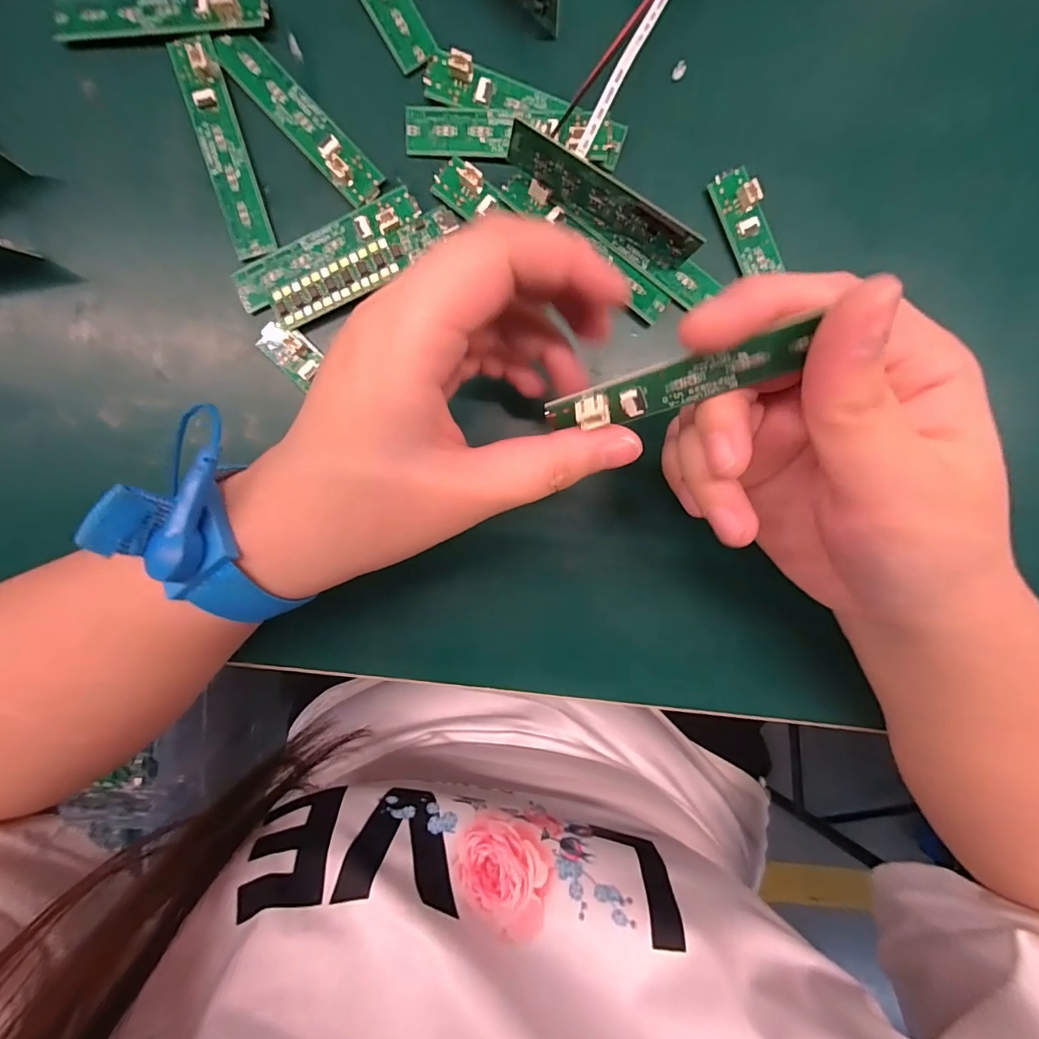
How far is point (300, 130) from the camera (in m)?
0.18
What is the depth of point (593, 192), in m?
0.18
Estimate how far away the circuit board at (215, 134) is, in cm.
18.8
